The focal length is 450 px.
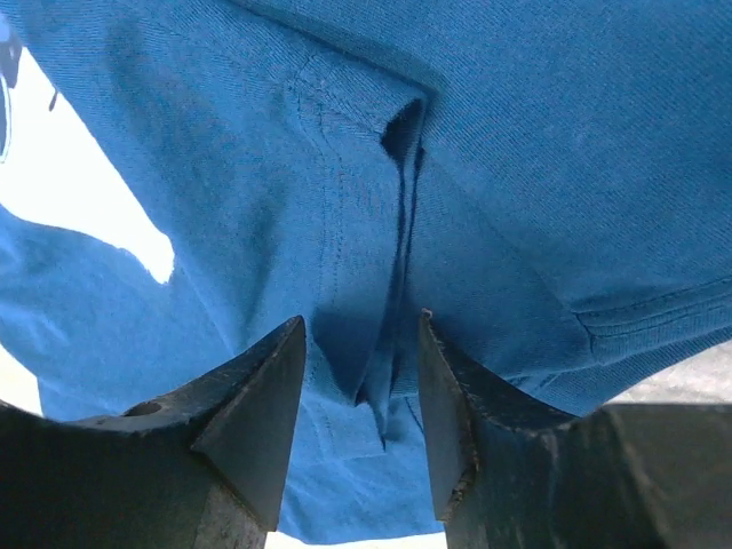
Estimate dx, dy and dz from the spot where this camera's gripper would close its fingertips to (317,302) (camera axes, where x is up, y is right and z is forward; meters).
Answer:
(0.008, -0.014, 0.004)

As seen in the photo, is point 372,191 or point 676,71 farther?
point 372,191

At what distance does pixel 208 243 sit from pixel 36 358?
0.17m

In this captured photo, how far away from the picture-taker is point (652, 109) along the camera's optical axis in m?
0.09

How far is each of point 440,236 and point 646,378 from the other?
0.07m

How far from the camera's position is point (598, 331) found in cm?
12.0

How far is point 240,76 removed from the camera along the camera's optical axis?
0.374 feet

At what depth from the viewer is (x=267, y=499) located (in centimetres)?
9.8

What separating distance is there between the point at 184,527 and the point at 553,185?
0.329 ft

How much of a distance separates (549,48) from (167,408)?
0.333 feet

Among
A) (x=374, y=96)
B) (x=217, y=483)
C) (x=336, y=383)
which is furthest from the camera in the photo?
(x=336, y=383)

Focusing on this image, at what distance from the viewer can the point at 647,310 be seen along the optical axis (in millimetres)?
112

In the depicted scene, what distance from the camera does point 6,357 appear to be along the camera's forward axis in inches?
12.01

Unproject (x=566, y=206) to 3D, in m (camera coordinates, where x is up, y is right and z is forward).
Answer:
(0.016, 0.046, 0.108)

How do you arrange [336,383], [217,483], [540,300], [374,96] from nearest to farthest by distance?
1. [217,483]
2. [374,96]
3. [540,300]
4. [336,383]

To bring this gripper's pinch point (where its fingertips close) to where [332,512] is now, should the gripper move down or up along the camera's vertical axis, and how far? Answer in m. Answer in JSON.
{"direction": "down", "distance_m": 0.108}

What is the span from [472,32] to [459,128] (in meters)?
0.02

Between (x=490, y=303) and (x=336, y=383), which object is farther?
(x=336, y=383)

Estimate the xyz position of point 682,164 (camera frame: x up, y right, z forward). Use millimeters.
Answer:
(22, 64, 92)

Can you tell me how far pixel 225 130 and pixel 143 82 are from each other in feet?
0.08

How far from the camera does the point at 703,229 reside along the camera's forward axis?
0.315 feet

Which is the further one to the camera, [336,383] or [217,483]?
[336,383]

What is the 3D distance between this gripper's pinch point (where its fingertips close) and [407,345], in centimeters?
1.8

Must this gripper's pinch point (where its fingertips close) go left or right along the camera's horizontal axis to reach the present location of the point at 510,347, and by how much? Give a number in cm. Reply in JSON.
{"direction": "right", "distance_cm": 4.6}

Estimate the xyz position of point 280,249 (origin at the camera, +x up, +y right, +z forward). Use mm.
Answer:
(7, -31, 150)

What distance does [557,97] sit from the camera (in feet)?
0.32

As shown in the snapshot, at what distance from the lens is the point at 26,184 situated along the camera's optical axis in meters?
0.19
